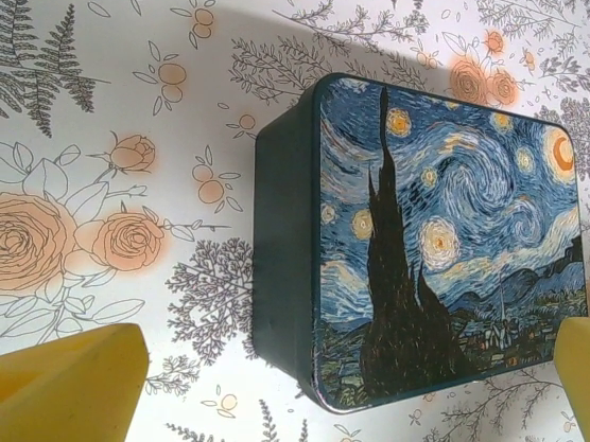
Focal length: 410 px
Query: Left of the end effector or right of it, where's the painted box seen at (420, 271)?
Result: right
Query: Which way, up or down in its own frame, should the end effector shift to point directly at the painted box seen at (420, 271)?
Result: down
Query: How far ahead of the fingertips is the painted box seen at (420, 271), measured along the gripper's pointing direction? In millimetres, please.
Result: around 71 millimetres
